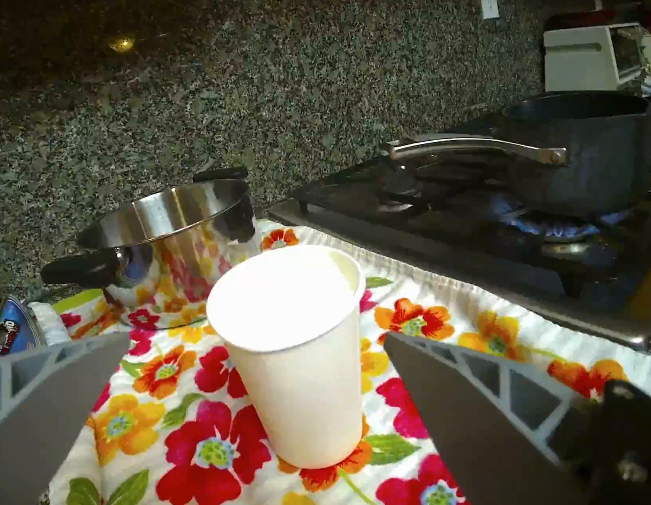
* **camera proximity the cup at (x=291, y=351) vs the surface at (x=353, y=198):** The cup at (x=291, y=351).
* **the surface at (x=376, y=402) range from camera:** 0.261m.
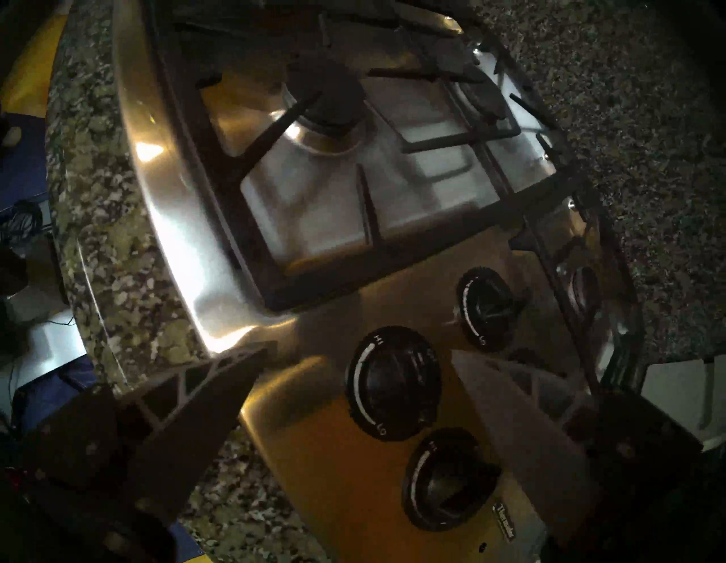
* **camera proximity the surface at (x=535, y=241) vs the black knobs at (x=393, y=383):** The black knobs at (x=393, y=383).
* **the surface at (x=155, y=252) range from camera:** 0.135m.
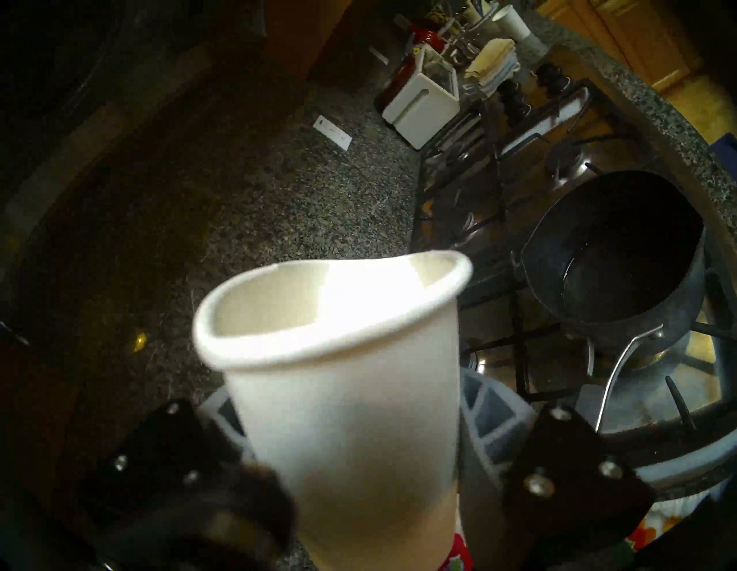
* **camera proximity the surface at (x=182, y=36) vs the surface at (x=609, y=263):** The surface at (x=609, y=263).
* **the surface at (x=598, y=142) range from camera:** 0.358m.
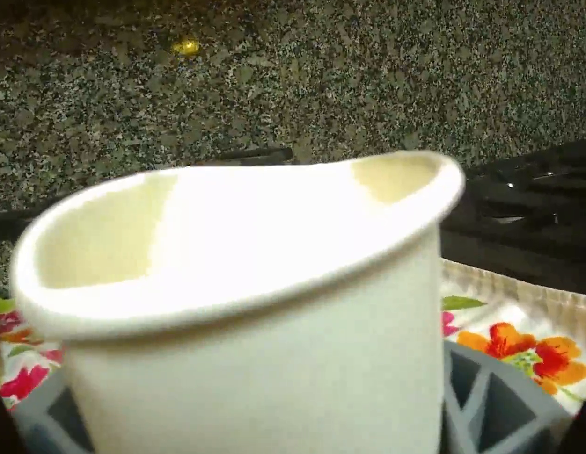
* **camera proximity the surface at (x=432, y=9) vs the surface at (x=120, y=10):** The surface at (x=120, y=10).
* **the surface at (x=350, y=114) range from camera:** 0.608m.
